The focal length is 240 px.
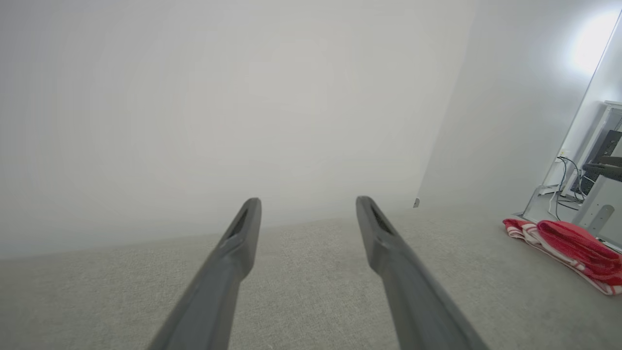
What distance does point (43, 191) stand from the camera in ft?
1.083

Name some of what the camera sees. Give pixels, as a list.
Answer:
- garment (573, 247)

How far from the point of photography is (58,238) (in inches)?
14.12

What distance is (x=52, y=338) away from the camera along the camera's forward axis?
187 millimetres
